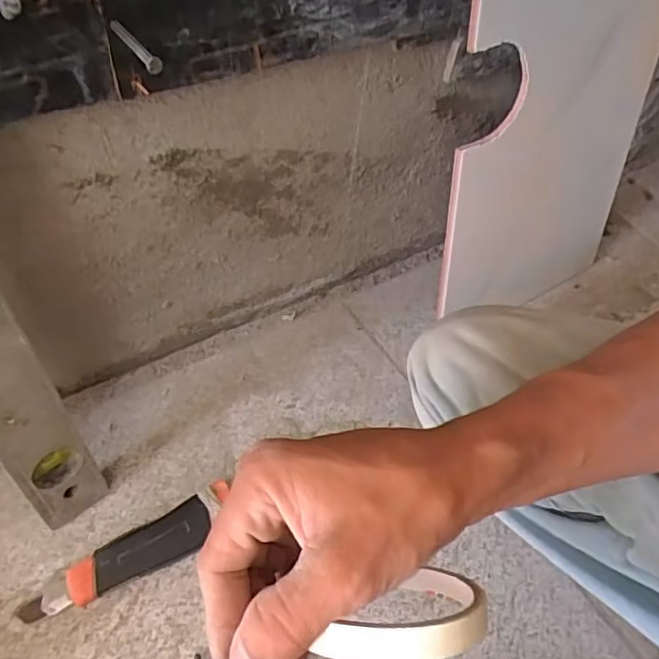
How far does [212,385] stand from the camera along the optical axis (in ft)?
1.703

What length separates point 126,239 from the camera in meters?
0.413

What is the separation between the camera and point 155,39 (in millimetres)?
308

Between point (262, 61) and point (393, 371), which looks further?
point (393, 371)

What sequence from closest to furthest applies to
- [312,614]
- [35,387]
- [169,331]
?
[312,614] → [35,387] → [169,331]

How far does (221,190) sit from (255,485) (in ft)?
0.873

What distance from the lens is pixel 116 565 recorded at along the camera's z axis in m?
0.404

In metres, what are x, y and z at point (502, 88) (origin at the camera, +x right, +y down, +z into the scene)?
(0.158, -0.220, 0.525)

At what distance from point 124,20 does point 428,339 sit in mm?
272

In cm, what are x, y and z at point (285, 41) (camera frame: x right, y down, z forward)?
(-2.7, -17.6, 35.1)

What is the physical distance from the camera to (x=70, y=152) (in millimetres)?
343

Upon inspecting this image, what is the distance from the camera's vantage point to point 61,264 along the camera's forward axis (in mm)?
395

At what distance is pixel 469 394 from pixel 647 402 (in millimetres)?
138

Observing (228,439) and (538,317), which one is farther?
(228,439)

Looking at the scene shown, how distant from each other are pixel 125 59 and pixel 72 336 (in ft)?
0.743

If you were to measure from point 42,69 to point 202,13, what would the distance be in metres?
0.089

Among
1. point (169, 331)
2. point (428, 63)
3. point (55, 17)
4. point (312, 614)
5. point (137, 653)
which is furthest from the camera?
point (169, 331)

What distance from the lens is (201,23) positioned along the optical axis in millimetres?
316

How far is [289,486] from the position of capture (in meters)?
0.222

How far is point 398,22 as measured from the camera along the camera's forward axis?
0.389m

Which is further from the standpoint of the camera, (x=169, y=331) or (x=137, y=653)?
(x=169, y=331)

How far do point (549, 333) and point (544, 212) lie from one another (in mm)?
254

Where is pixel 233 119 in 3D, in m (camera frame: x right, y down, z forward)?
(-0.065, -0.143, 0.392)
